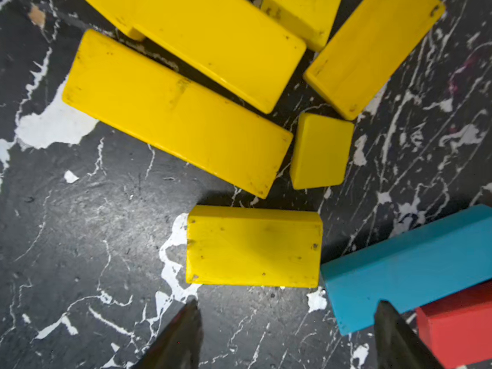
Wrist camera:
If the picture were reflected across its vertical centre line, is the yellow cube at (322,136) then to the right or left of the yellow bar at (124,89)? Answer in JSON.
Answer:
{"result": "left"}
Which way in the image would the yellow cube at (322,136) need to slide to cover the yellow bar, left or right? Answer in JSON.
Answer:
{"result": "left"}
